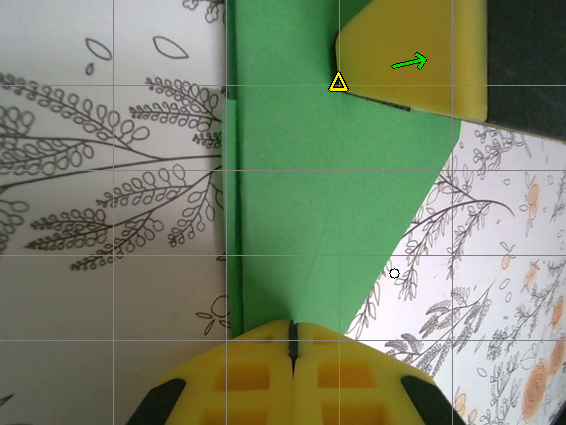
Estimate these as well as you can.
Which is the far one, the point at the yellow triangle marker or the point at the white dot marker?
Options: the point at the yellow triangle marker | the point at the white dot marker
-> the point at the white dot marker
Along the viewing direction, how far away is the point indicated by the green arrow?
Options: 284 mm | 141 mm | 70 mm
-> 70 mm
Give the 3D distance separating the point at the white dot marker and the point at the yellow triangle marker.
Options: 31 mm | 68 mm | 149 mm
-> 68 mm
